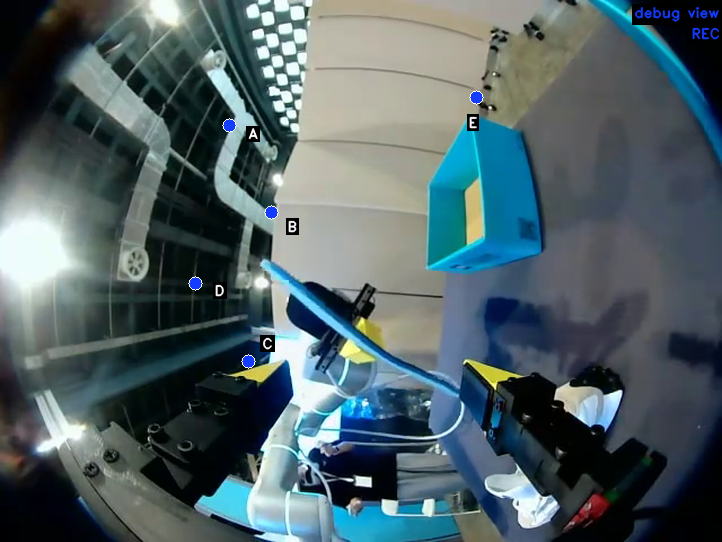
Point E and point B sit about 603 centimetres from each other.
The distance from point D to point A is 368 centimetres.
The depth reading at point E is 173 centimetres.
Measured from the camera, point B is 619 centimetres away.
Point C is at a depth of 598 centimetres.
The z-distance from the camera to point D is 419 centimetres.
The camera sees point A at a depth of 380 centimetres.
